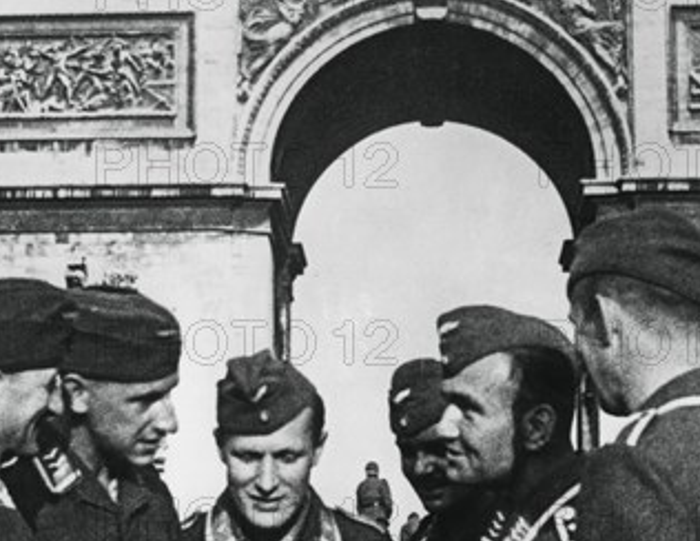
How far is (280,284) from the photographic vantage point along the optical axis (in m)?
18.7

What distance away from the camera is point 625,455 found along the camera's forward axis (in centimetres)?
286

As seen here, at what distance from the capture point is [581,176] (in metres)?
19.2

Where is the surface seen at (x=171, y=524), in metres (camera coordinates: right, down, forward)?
(-0.43, 0.62, 4.46)

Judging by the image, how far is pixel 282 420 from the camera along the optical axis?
433cm

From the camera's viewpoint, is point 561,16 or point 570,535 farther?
point 561,16

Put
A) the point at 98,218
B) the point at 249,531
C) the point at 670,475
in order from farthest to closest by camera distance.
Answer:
the point at 98,218
the point at 249,531
the point at 670,475

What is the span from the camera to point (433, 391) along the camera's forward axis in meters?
5.09

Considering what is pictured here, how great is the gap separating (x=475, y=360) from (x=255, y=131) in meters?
13.4

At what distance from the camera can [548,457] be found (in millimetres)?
4063

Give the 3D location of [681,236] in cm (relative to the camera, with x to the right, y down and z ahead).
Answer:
(56, -6, 314)

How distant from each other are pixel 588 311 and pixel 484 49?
49.5 feet

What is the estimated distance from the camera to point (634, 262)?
3128 millimetres

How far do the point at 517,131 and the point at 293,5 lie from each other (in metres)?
3.74

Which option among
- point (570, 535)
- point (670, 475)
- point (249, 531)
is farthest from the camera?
point (249, 531)

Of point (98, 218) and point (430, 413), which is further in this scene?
point (98, 218)

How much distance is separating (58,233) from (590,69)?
5.19 m

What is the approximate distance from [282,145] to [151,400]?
13.8m

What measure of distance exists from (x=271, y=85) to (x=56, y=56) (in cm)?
207

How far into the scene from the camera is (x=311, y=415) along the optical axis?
4416 millimetres

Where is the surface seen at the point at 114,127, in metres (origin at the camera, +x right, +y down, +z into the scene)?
(-2.22, -1.34, 17.29)

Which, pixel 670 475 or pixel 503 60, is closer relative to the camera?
pixel 670 475

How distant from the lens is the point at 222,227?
16.8 meters
